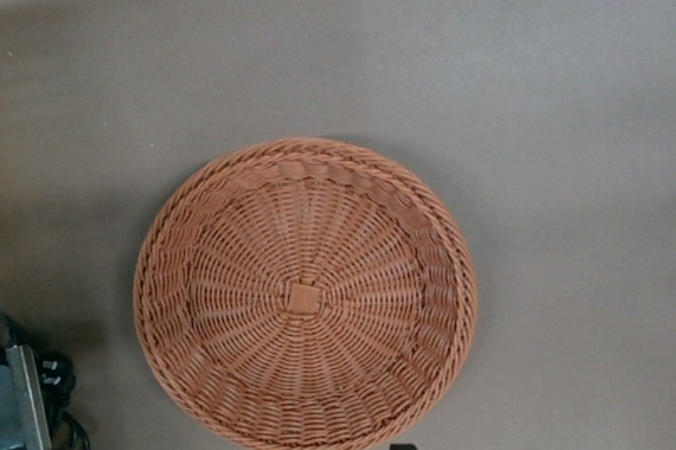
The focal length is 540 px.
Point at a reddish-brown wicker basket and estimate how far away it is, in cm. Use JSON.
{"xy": [306, 279], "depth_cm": 49.3}
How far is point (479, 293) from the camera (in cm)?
50.9
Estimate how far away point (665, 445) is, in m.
0.56
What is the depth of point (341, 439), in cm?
50.3
